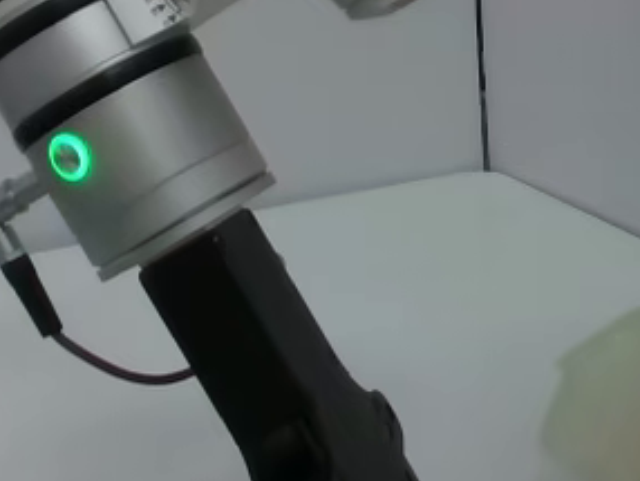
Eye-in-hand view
(1) Could you check if the spot at (312, 412) is closer to the camera than 200 mm?
Solution: Nope
(2) So how far away from us is the spot at (110, 97) in this picture in mm? Use a full sentence.
Solution: Relative to the camera, the spot at (110, 97) sits at a depth of 346 mm.
(3) the depth at the spot at (509, 397) in mm? Use a full sentence.
Solution: Judging by eye, the spot at (509, 397) is 622 mm from the camera.
(4) camera to the spot at (565, 19) distance pls
In mm, please. Use a full sentence.
Solution: In this image, the depth of the spot at (565, 19) is roughly 844 mm.
